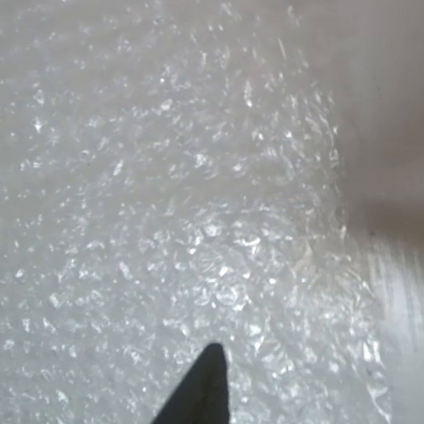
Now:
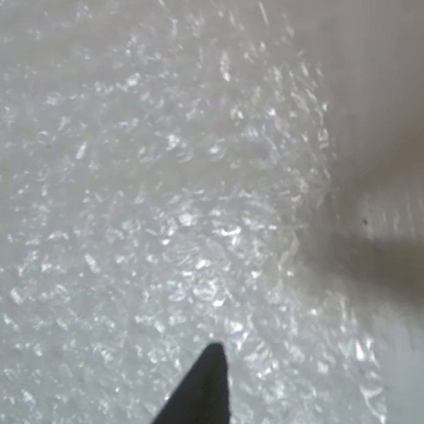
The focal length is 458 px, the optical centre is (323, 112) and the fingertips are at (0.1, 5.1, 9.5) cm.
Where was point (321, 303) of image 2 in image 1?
[332, 307]
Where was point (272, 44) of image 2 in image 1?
[289, 75]
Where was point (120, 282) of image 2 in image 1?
[150, 288]
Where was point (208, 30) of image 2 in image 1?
[234, 63]
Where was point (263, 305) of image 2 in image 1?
[279, 309]
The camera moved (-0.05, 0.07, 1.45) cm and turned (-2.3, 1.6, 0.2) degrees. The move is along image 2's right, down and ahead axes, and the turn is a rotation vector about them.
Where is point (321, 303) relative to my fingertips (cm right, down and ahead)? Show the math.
Same point in image 1: (332, 307)
Lens distortion: small
Without the rotation = (332, 307) rotated by (2.3, -1.6, -0.2) degrees = (320, 286)
Parallax in y = 286 − 303 = -17 px
Pixels from centre = 286 − 112 = 174 px
Depth = (focal length × move down − pixels from centre × move ahead) ÷ parallax = (458 × 0.07 − 174 × 1.45) ÷ (-17) = (32.06 − 252.3) ÷ (-17) = -220.24 ÷ (-17) = 13.0 cm
Right of the camera ≈ 0.0 cm
Down from the camera ≈ 5.0 cm
From the fingertips = (right, down, depth) − fingertips = (0.0, 5.0, 13.0) − (0.1, 5.1, 9.5) = (-0.1, -0.1, 3.5) cm
Between the fingers? no
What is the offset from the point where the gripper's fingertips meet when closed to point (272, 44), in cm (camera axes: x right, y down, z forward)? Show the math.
Same point in image 1: (289, 75)
Lens distortion: small, but non-square pixels can throw off triangulation
Depth ≈ 11.0 cm
Right of the camera = (x − centre x) × depth ÷ focal length = (272 − 323) × 11.0 ÷ 458 = -1.2 cm
Down from the camera = (y − centre y) × depth ÷ focal length = (44 − 112) × 11.0 ÷ 458 = -1.6 cm
From the fingertips = (right, down, depth) − fingertips = (-1.2, -1.6, 11.0) − (0.1, 5.1, 9.5) = (-1.3, -6.7, 1.5) cm
Between the fingers? no
